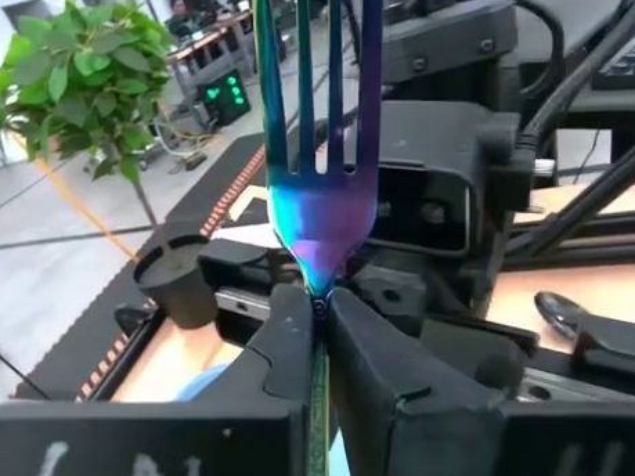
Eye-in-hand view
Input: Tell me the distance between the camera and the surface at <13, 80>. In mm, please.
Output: 407 millimetres
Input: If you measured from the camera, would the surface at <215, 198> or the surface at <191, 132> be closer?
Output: The surface at <215, 198>
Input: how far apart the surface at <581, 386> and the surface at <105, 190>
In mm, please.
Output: 4599 millimetres
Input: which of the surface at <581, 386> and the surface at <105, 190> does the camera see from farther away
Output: The surface at <105, 190>
